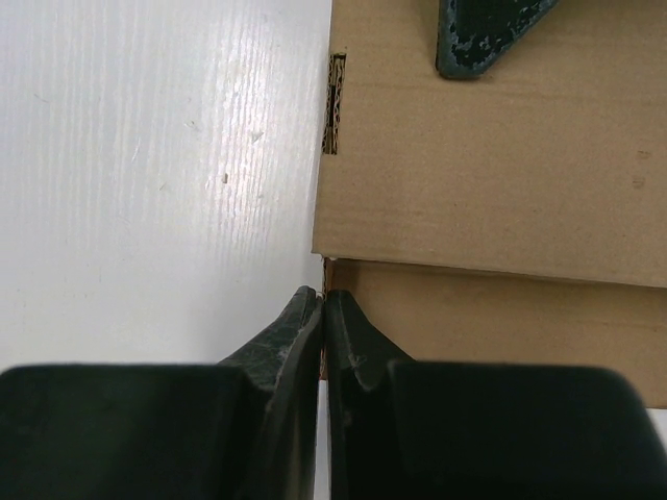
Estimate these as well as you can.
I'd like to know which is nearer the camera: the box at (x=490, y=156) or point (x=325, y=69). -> the box at (x=490, y=156)
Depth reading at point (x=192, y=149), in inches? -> 6.8 inches
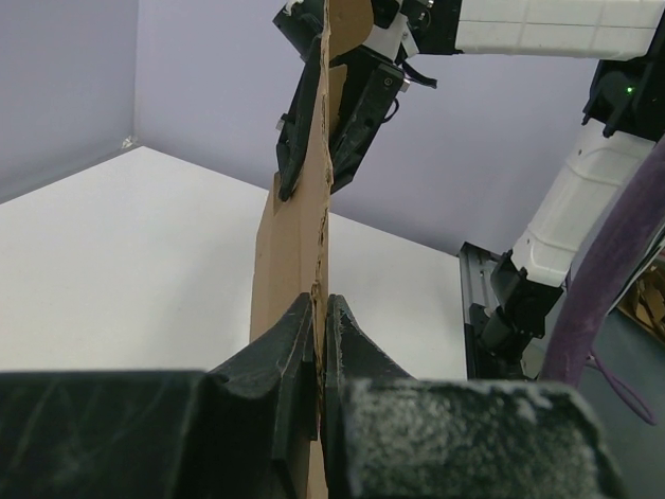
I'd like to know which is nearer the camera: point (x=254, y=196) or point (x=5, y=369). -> point (x=5, y=369)
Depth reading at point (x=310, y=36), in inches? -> 14.5 inches
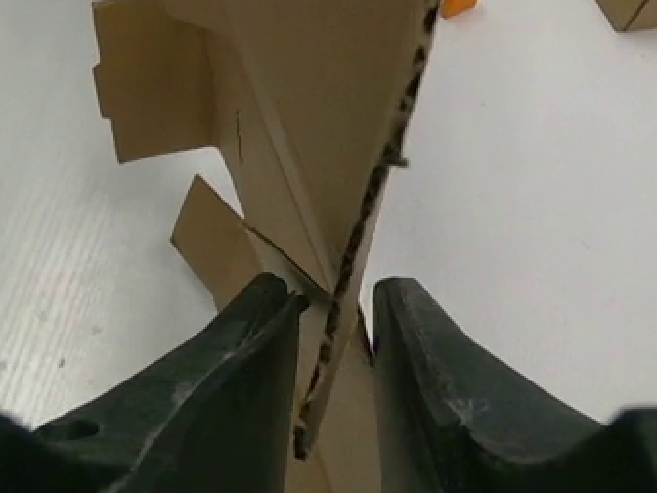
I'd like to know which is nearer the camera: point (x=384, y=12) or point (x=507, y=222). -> point (x=384, y=12)
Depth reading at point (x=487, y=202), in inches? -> 17.6 inches
